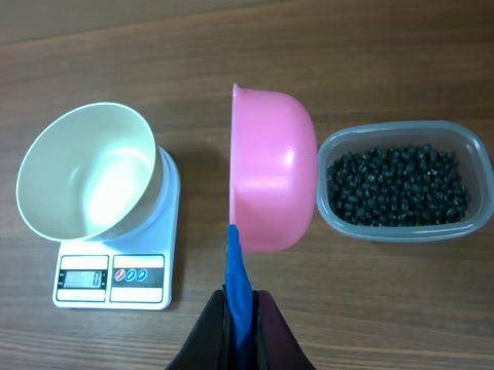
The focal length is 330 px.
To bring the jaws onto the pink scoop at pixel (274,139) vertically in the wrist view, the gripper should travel 38 mm up.
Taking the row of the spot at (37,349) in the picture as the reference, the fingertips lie above it.
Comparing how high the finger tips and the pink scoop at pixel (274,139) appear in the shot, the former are lower.
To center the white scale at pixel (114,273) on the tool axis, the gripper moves 154 mm to the left and 191 mm down.
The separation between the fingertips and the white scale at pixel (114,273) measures 347 mm.
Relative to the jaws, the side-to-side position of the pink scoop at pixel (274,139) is 11 mm to the right.
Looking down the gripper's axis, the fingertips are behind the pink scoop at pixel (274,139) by 38 mm.
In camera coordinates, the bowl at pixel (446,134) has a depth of 335 mm.
